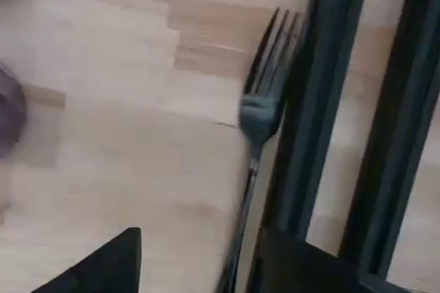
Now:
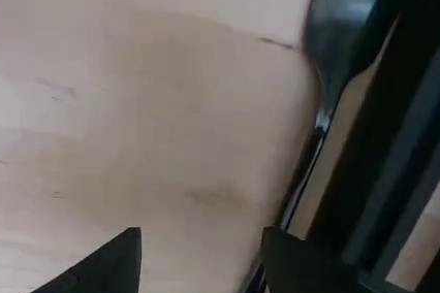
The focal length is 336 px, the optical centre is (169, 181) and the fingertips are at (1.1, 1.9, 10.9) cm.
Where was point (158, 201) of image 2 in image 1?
[160, 212]
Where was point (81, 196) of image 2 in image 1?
[117, 213]
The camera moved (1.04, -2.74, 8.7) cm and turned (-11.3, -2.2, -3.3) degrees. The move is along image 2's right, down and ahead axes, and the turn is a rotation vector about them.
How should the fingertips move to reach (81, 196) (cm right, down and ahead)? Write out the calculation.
Same point in image 1: (117, 213)
Lens distortion: small
With the camera's turn undone = (117, 213) rotated by (11.3, 2.2, 3.3) degrees = (130, 144)
Shift in y = 144 - 196 = -52 px
Pixels from centre = 144 - 181 = -37 px
Depth = (focal length · move down - pixels from centre · move ahead) / shift = (336 · (-2.74) - (-37) · 8.7) / (-52) = (-920.64 - (-321.9)) / (-52) = -598.74 / (-52) = 11.5 cm
Right of the camera = (x - centre x) · depth / focal length = (81 - 169) · 11.5 / 336 = -3.0 cm
Down from the camera = (y - centre y) · depth / focal length = (196 - 181) · 11.5 / 336 = 0.5 cm
From the fingertips = (right, down, depth) - fingertips = (-3.0, 0.5, 11.5) - (1.1, 1.9, 10.9) = (-4.1, -1.4, 0.6) cm
Would the fingertips close on that exact spot? maybe
